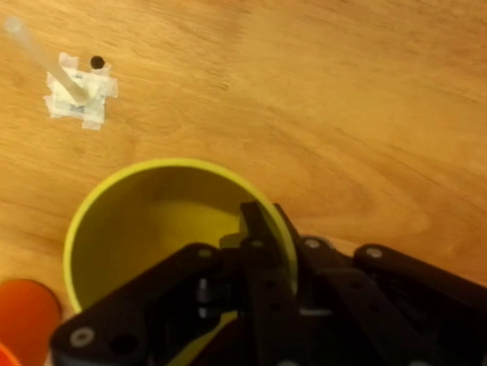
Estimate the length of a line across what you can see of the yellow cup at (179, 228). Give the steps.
Actual size: about 8.8 cm
Edge pixels: (65, 242), (280, 216)
Size in pixels = sqrt((280 - 65)^2 + (242 - 216)^2) = 217 px
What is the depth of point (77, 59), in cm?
25.0
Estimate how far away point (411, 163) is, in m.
0.265
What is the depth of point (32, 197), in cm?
27.1
